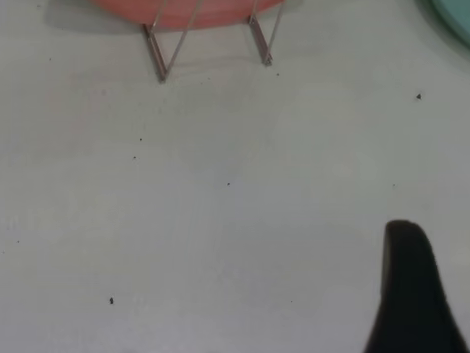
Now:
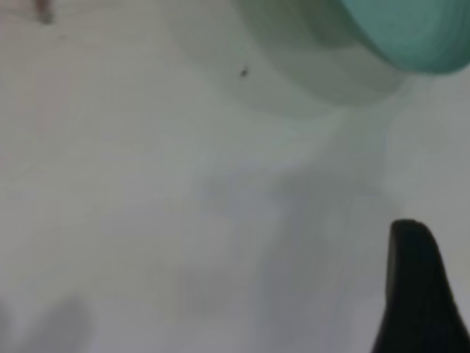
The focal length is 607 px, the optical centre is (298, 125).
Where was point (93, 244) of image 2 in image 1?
[303, 223]
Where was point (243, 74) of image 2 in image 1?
[418, 98]
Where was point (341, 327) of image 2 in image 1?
out of view
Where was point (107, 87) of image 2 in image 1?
[310, 108]
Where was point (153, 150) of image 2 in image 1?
[345, 156]
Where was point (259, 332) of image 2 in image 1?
hidden
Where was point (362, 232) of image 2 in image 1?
out of view
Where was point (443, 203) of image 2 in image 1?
out of view
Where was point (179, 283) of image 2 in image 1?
[368, 260]
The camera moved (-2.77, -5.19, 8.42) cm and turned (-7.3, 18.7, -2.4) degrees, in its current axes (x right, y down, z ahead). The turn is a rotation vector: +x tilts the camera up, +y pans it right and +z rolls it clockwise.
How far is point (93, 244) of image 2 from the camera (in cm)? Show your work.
Same point in image 1: (303, 223)
Lens distortion: small
Corrected for the turn = (303, 223) rotated by (7.3, -18.7, 2.4) degrees = (96, 143)
Shift in y = 143 - 244 = -101 px
Pixels from centre = 143 - 125 = 18 px
Depth = (focal length * move down - pixels from centre * move ahead) / shift = (607 * (-5.19) - 18 * 8.42) / (-101) = (-3150.33 - 151.56) / (-101) = -3301.89 / (-101) = 32.7 cm
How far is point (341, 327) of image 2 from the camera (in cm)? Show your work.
Same point in image 1: out of view, so can't triangulate
Depth ≈ 41.1 cm
